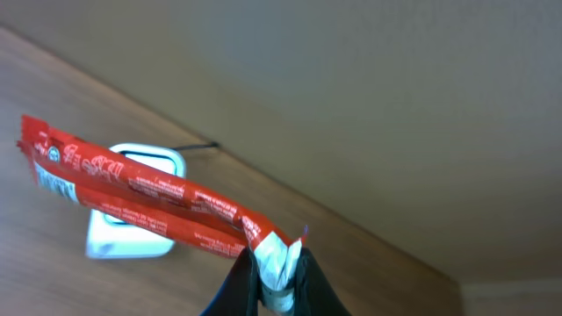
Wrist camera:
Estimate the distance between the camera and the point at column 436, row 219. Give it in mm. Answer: 499 millimetres.
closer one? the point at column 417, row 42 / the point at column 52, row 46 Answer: The point at column 417, row 42.
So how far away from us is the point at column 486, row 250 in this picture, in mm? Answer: 533 millimetres.
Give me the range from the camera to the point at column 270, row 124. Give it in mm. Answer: 422 millimetres.
